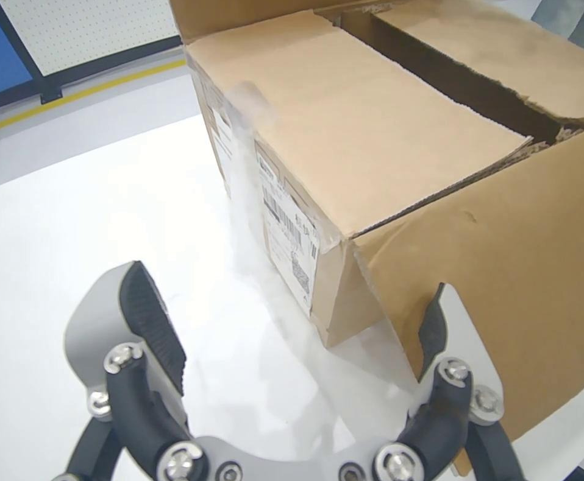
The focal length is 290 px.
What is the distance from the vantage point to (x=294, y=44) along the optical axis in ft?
0.770

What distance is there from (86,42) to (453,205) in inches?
98.82

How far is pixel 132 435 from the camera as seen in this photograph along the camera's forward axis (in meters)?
0.059

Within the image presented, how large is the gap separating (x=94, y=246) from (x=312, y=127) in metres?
0.297

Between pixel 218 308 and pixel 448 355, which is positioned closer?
pixel 448 355

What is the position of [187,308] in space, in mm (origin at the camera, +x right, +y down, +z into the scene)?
(-104, 68, 281)

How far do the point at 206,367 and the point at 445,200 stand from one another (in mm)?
226

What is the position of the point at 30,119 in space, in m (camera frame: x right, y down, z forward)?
(-1.612, -0.755, 1.760)

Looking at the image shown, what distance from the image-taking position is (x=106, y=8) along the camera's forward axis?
179.2 cm

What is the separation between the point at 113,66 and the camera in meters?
2.004

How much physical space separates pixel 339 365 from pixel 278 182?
167 mm

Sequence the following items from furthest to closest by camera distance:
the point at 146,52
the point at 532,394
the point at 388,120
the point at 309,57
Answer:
the point at 146,52 → the point at 309,57 → the point at 388,120 → the point at 532,394

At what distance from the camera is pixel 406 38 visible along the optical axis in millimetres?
276

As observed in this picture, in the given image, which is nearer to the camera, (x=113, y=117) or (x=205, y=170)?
(x=205, y=170)

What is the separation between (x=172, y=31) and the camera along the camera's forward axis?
2.063 metres

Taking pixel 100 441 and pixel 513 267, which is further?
pixel 513 267

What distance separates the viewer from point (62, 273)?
308 millimetres

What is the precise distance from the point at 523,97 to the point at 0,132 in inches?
97.99

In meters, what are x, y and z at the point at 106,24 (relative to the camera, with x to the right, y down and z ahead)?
(-1.154, -1.349, 1.840)

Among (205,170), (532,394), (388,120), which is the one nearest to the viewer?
(532,394)

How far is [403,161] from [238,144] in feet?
0.389

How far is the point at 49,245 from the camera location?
1.092ft

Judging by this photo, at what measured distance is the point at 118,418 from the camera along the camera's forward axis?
0.204 feet
